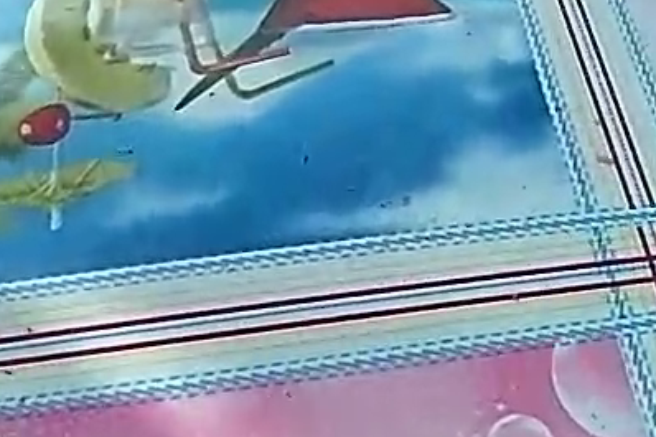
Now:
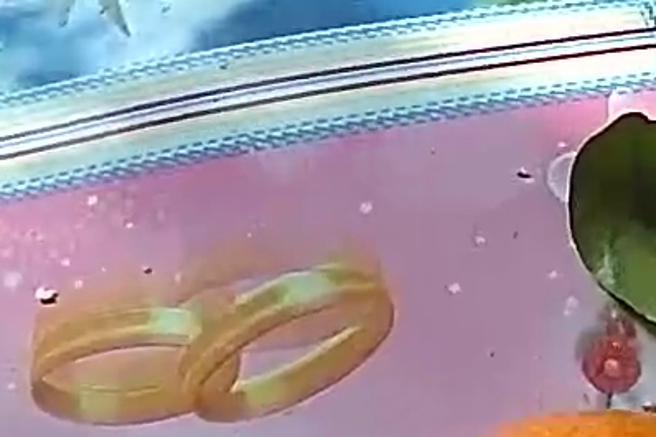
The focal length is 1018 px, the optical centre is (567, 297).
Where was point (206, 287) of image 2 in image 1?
out of view
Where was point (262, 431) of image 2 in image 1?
out of view
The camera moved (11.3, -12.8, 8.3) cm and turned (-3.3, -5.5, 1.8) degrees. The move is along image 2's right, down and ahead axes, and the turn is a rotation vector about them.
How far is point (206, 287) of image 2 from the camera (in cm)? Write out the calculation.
In image 1: out of view, so can't triangulate
Depth ≈ 14.3 cm
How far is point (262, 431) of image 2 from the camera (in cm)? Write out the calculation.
In image 1: out of view, so can't triangulate
Depth ≈ 13.5 cm
